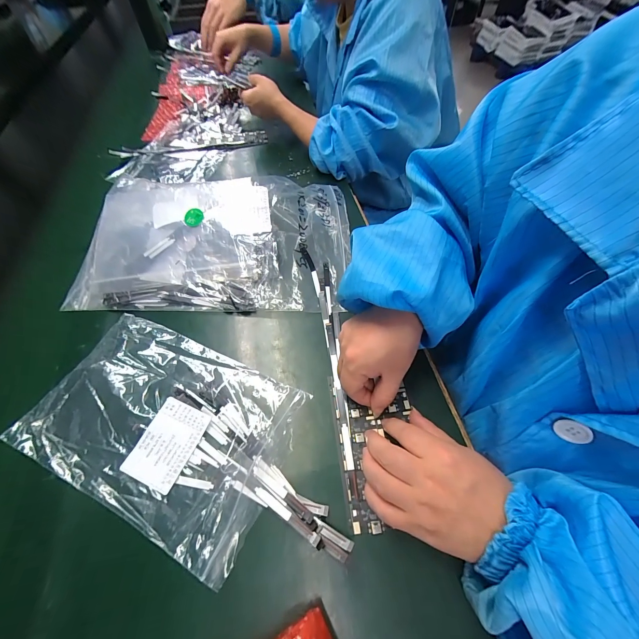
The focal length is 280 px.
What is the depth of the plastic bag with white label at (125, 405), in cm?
26.6
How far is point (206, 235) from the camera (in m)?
0.343
